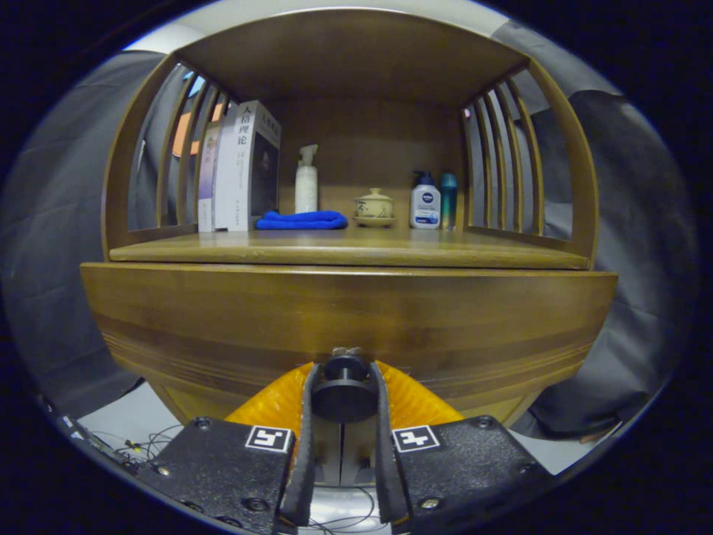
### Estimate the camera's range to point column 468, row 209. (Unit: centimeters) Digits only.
50.1

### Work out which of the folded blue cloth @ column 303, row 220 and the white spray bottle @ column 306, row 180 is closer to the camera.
folded blue cloth

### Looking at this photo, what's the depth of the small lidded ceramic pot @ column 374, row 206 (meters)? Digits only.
0.434

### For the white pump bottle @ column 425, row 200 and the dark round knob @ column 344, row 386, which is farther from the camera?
white pump bottle

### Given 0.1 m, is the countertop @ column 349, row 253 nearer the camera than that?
No

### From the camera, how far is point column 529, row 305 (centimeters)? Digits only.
14.2

